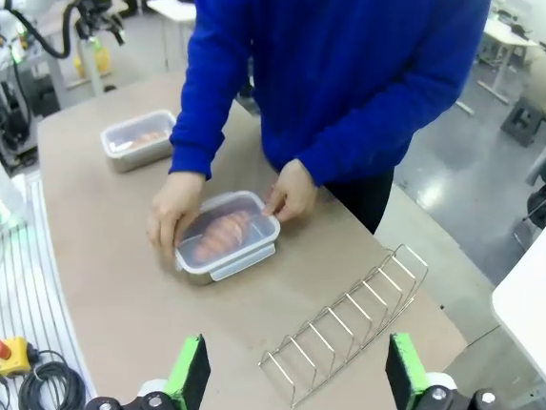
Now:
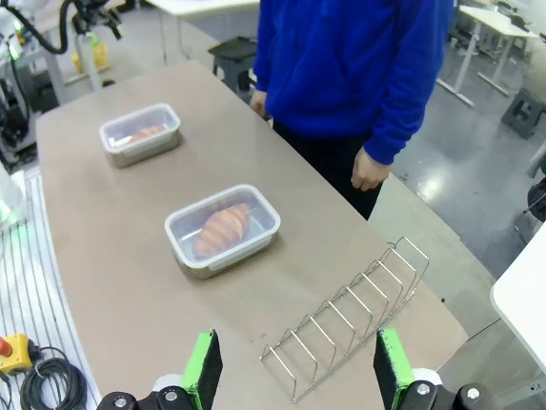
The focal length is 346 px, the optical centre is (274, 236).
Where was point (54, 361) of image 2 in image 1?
[53, 365]
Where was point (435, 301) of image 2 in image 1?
[435, 308]
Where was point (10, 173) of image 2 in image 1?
[10, 175]
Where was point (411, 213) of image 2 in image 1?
[410, 220]
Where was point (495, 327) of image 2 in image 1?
[493, 334]
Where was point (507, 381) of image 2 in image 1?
[506, 389]
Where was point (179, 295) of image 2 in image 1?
[179, 300]
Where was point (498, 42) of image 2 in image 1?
[498, 51]
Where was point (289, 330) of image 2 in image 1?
[288, 336]
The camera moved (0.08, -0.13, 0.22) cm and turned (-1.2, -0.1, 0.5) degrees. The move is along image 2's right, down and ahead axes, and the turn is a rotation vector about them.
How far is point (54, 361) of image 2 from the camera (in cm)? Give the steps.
In image 1: (53, 365)
Lens distortion: too large to triangulate
Depth by eye: about 59.4 cm
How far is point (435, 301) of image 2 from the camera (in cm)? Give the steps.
In image 1: (435, 308)
Lens distortion: too large to triangulate
Depth by eye: about 59.4 cm
